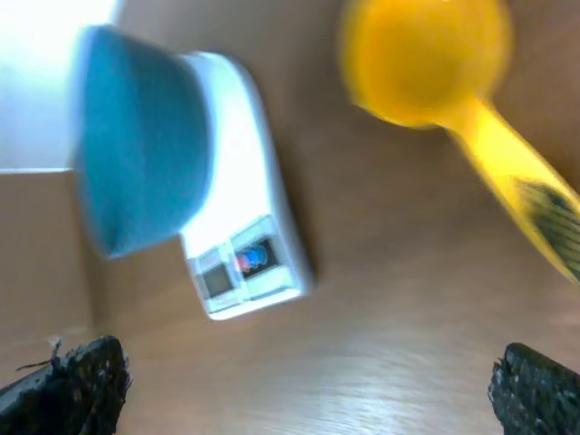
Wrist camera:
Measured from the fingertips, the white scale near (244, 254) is 0.219 metres away.
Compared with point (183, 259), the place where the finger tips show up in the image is lower.
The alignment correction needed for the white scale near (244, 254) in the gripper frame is 0.057 metres left and 0.083 metres down.
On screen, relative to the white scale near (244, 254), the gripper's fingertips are lower.
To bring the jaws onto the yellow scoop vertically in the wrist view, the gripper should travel 0.067 metres up.
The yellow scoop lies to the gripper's right.
